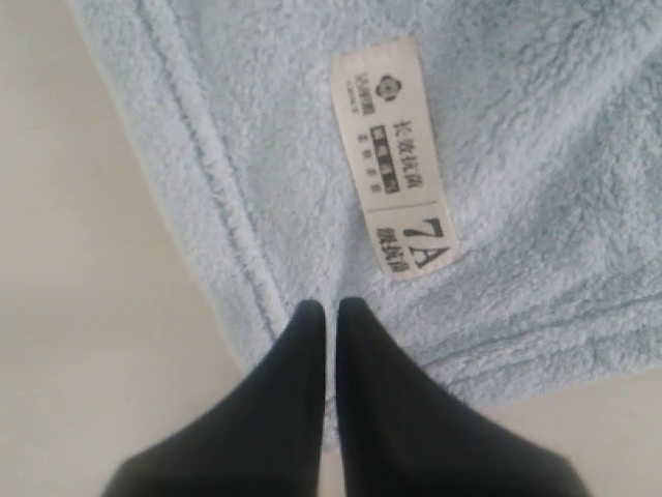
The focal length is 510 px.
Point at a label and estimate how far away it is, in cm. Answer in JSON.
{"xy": [393, 155], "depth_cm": 12.0}
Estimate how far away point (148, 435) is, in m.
0.181
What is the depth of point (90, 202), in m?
0.142
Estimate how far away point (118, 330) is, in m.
0.161
